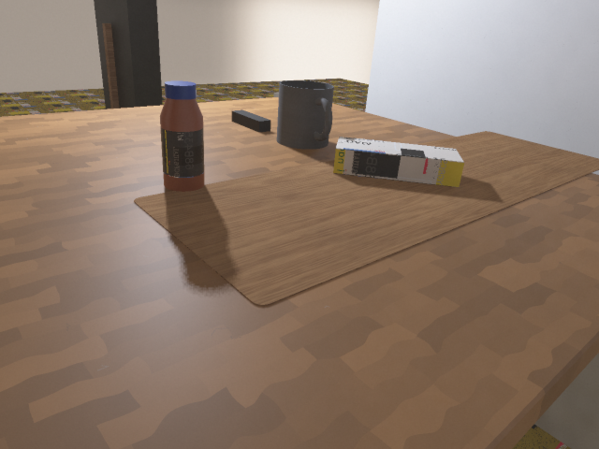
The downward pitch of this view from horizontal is 25 degrees.
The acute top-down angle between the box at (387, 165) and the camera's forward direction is 83 degrees.
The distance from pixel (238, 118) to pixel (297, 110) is 6.4 in.
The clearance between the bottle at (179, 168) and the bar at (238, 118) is 9.4 in.
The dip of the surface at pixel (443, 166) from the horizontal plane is 90 degrees.
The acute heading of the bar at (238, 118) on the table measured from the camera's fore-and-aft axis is 41 degrees.
